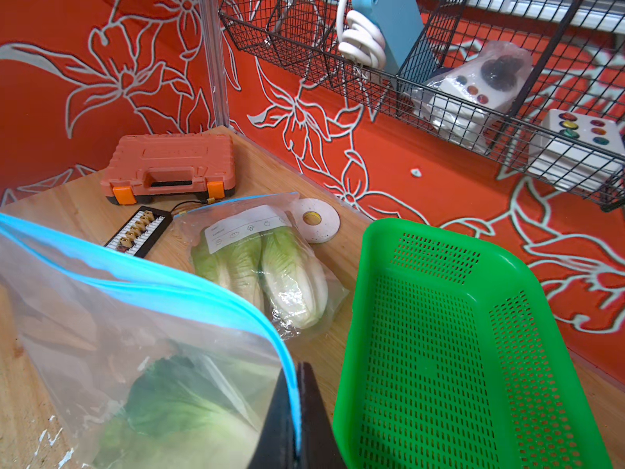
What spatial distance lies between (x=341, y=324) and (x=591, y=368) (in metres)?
0.428

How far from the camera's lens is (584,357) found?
1.664 feet

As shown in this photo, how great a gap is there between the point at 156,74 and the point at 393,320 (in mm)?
773

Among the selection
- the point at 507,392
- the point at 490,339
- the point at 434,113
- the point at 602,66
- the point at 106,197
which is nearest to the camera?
the point at 434,113

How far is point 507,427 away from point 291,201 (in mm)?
490

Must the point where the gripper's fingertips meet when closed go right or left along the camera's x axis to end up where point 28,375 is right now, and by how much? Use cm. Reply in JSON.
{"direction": "left", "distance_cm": 37.6}

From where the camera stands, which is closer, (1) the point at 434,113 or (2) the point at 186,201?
(1) the point at 434,113

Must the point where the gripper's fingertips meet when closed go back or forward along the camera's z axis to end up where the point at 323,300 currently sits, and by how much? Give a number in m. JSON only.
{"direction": "forward", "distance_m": 0.290}

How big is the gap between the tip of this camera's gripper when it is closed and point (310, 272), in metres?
0.305

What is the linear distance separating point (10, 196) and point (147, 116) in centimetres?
34.2

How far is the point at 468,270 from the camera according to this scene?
1.620 ft

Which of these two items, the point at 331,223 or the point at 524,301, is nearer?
the point at 524,301

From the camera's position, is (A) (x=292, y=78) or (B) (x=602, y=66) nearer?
(B) (x=602, y=66)

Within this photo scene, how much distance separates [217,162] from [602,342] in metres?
0.789

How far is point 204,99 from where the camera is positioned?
0.781m

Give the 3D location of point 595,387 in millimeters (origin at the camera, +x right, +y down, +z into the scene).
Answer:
(437, 221, 440)

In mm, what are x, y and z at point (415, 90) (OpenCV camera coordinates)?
(111, -146, 291)

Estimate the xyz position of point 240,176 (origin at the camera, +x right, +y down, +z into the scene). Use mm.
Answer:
(-188, -139, 666)

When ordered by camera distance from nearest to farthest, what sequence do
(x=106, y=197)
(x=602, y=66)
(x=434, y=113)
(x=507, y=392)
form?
(x=434, y=113), (x=602, y=66), (x=507, y=392), (x=106, y=197)

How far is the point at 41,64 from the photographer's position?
0.479 m

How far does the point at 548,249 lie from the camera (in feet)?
1.506

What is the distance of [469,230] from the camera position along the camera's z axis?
515 mm

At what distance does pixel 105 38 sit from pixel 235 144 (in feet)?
1.144

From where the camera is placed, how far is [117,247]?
1.488 ft

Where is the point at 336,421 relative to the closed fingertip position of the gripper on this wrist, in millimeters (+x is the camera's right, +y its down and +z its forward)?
(28, 127, 174)

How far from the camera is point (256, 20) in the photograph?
23.08 inches

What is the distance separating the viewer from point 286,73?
0.610m
